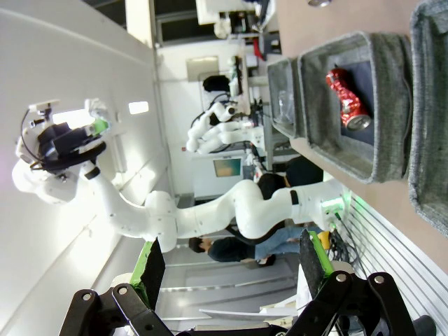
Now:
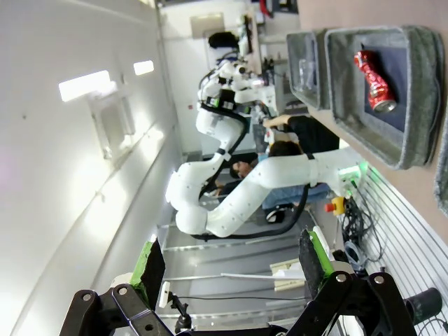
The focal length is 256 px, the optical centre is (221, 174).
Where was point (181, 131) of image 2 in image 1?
[173, 173]
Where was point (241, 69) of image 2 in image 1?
[230, 110]
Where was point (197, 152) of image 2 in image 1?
[189, 195]
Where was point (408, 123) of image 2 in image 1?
[378, 129]
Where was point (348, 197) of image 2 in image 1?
[332, 230]
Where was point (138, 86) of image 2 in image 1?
[132, 125]
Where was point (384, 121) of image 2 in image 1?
[360, 140]
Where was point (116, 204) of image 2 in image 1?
[104, 240]
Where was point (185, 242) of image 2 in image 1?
[173, 283]
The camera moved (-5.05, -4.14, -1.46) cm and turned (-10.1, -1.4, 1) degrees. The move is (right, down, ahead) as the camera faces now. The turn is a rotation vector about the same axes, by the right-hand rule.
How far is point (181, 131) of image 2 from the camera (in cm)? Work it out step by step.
Same point in image 1: (173, 173)
Lens distortion: small
Without the rotation = (173, 173) rotated by (10.1, 1.4, -1) degrees = (178, 128)
Parallax in x = 178 - 181 = -3 px, too small to triangulate
Depth ~ 572.0 cm
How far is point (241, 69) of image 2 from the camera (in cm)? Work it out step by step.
Same point in image 1: (230, 110)
Lens distortion: too large to triangulate
Depth ~ 214.7 cm
